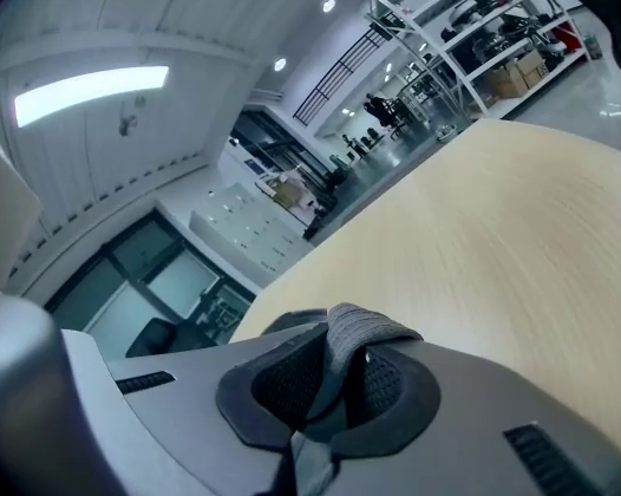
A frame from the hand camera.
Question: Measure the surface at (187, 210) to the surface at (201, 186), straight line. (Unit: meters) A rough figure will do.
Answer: 0.57 m or so.

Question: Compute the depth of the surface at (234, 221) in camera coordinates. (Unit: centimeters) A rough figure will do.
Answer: 220 cm from the camera.

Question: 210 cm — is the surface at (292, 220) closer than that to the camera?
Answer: no

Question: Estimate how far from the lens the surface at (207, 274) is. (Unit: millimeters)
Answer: It's about 2445 mm away.

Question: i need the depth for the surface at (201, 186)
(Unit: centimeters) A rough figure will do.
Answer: Maybe 263 cm.

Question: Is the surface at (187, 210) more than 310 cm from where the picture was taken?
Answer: no

